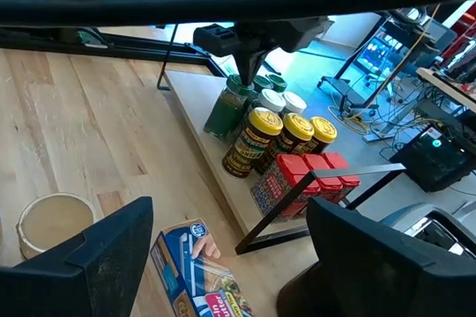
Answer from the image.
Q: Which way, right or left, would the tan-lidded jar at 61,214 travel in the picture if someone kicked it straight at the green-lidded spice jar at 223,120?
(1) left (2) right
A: 2
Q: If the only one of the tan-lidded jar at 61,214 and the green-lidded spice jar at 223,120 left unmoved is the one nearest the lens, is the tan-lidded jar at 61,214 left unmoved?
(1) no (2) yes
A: 2
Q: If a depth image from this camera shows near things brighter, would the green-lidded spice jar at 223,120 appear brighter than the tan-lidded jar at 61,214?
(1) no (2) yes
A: 1
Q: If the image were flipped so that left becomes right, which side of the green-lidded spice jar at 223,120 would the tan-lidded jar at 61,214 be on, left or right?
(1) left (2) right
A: 2
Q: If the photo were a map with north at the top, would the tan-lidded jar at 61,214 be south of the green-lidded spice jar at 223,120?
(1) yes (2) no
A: 1
